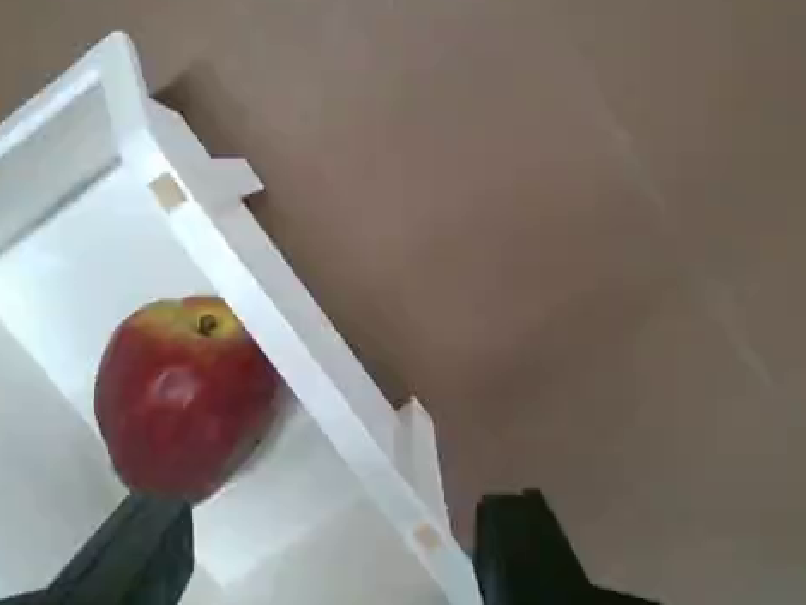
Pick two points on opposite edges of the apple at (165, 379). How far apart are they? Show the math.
Real size: about 7.5 cm
Edges: (123, 322), (234, 472)
Apparent size = sqrt((234 - 123)^2 + (472 - 322)^2) = 187 px
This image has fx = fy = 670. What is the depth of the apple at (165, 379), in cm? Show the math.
Depth = focal length * real size / apparent size = 670 * 7.5 / 187 = 26.9 cm
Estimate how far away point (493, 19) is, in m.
0.285
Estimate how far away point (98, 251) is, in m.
0.304
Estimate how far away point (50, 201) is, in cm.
29.3
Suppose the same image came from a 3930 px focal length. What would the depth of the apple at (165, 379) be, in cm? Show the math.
Depth = focal length * real size / apparent size = 3930 * 7.5 / 187 = 157.6 cm
